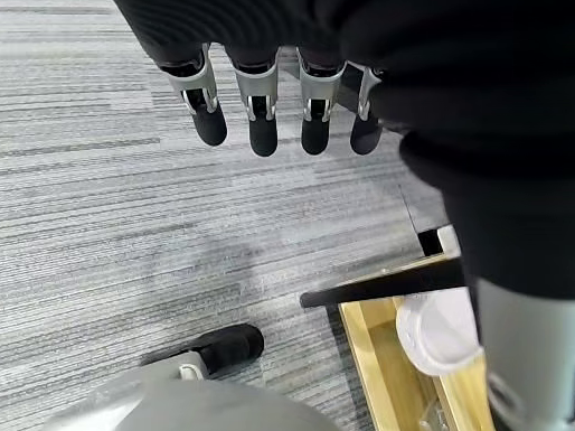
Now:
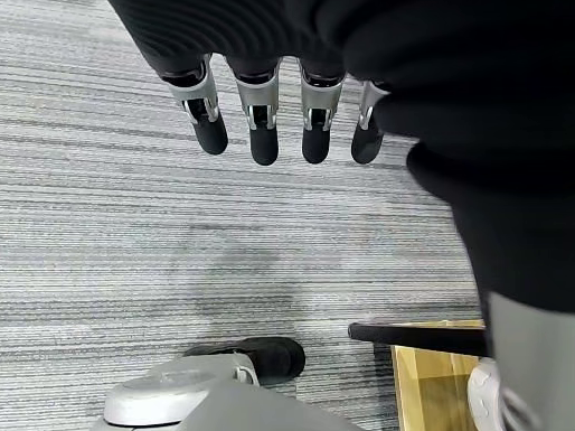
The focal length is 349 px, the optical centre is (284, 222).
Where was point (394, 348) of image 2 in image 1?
[341, 306]
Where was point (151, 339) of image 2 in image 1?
[100, 361]
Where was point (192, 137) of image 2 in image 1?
[99, 144]
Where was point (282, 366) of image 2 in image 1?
[242, 351]
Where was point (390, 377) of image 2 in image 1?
[345, 334]
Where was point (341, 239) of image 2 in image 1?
[278, 217]
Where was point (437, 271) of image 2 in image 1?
[372, 227]
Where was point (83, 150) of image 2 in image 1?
out of view
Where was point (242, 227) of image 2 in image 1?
[173, 227]
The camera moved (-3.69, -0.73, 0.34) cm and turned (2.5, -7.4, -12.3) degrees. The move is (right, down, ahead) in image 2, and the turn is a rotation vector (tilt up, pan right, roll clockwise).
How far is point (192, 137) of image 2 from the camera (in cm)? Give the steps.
Same point in image 1: (99, 144)
Lens distortion: small
With the camera's turn undone = (99, 144) rotated by (-2.5, 7.4, 12.3) degrees = (172, 133)
Parallax in x = 172 - 192 = -20 px
Pixels from centre = 172 - 284 = -112 px
Depth = (focal length × move right - pixels from centre × move ahead) / parallax = (349 × (-3.69) - (-112) × 0.34) / (-20) = (-1287.81 - (-38.08)) / (-20) = -1249.73 / (-20) = 62.5 cm
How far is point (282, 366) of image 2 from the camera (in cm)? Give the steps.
Same point in image 1: (242, 351)
Lens distortion: small
With the camera's turn undone = (242, 351) rotated by (-2.5, 7.4, 12.3) degrees = (258, 360)
Parallax in x = 258 - 282 = -24 px
Pixels from centre = 258 - 284 = -26 px
Depth = (focal length × move right - pixels from centre × move ahead) / parallax = (349 × (-3.69) - (-26) × 0.34) / (-24) = (-1287.81 - (-8.84)) / (-24) = -1278.97 / (-24) = 53.3 cm
